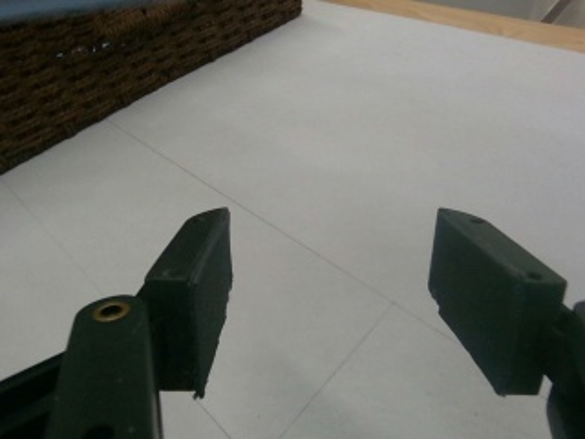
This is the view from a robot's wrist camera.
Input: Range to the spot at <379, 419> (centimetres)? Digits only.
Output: 15.7
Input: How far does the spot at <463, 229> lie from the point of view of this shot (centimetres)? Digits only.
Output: 8.9
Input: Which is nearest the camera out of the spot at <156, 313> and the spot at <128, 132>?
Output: spot at <156, 313>
